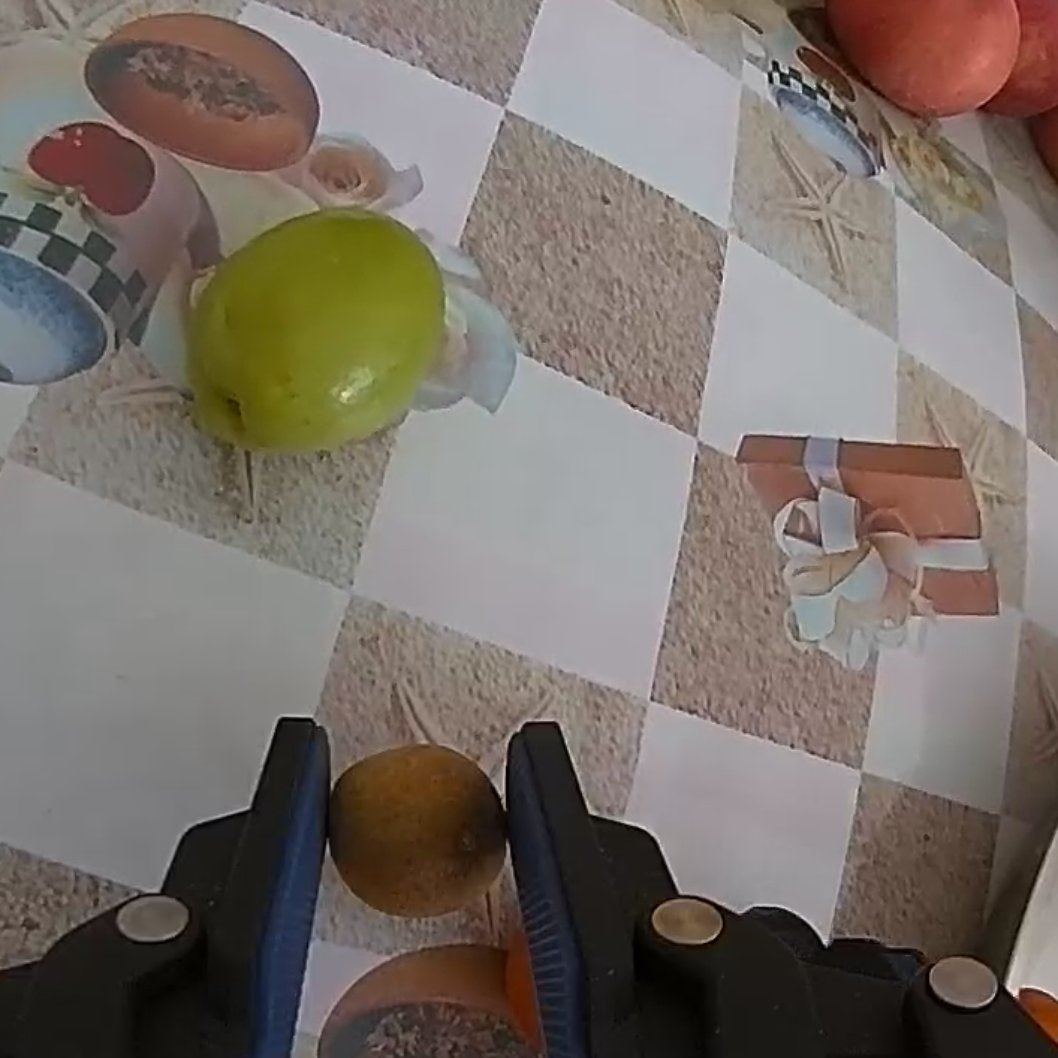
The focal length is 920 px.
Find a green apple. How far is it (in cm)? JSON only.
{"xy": [319, 323], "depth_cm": 14.0}
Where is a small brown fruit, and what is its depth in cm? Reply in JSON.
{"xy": [419, 823], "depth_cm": 11.1}
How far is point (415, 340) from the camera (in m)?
0.152
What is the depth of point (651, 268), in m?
0.209
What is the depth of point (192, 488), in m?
0.160
